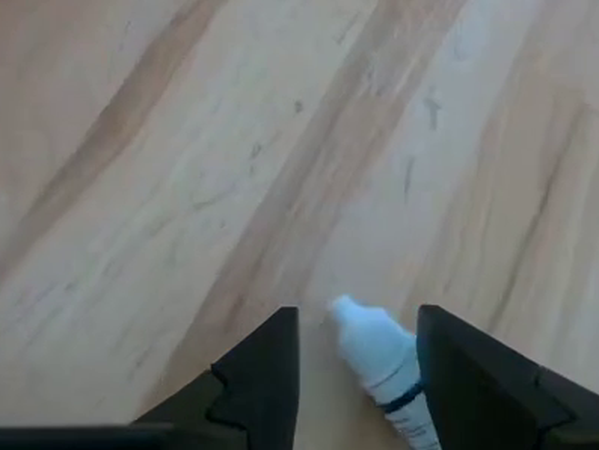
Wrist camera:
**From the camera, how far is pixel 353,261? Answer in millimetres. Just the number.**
130

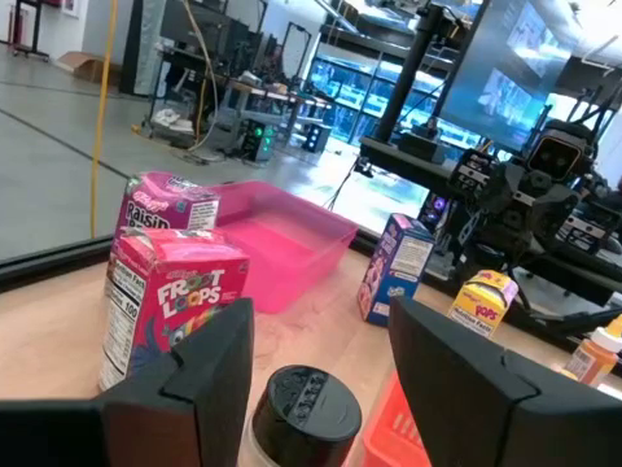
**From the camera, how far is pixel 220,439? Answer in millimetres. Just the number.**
72

